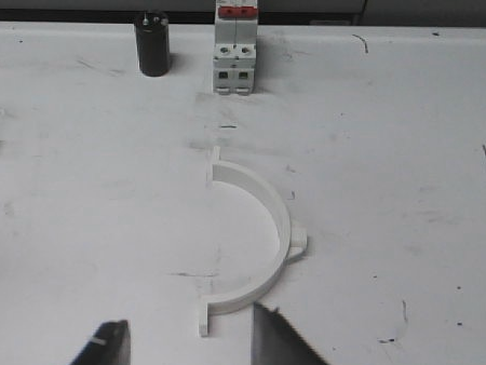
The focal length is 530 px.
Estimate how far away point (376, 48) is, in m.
0.508
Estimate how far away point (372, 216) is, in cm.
40.6
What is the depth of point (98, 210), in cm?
41.7
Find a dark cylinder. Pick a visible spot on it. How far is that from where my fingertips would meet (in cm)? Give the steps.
Where the fingertips would meet: at (197, 358), depth: about 11.7 cm
Dark cylinder: at (151, 22), depth: about 45.8 cm
Forward = object depth - fingertip depth = 45.8 - 11.7 = 34.1 cm
Right of the fingertips: about -3.0 cm
Down from the fingertips: about -19.5 cm
Straight-line distance = sqrt(forward^2 + right^2 + down^2) = sqrt(34.1^2 + (-3.0)^2 + (-19.5)^2) = 39.4 cm
